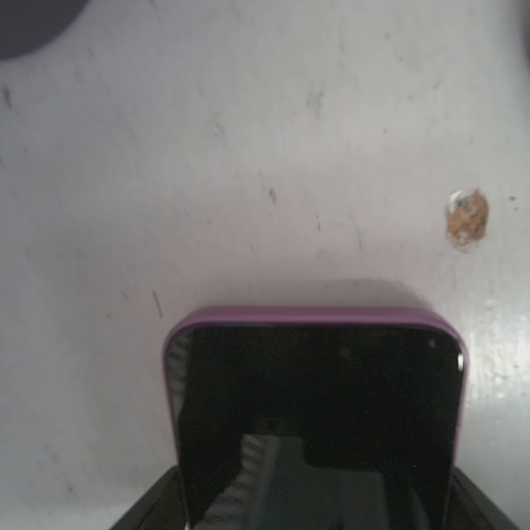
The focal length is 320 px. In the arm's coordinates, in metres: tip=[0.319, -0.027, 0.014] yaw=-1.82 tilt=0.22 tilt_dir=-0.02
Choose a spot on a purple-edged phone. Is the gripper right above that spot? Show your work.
Purple-edged phone: at (317, 398)
Going straight down, the gripper lands at: (307, 473)
Offset right in the image: about 0.003 m
Offset up in the image: about 0.032 m
Image right, in the arm's axes = (cos(yaw), sin(yaw)) = (cos(-1.82), sin(-1.82)) = (-0.247, -0.969)
Image up, in the arm's axes = (-sin(yaw), cos(yaw)) = (0.969, -0.247)
Move = offset right * image right + offset up * image up = 0.003 * (-0.247, -0.969) + 0.032 * (0.969, -0.247) = (0.030, -0.011) m
Target = tip + move = (0.319, -0.027) + (0.030, -0.011) = (0.349, -0.038) m
Length of the move = sqrt(0.030^2 + (-0.011)^2) = 0.032 m
Lined up (within 0.02 m)? 0.032 >= 0.02, so no
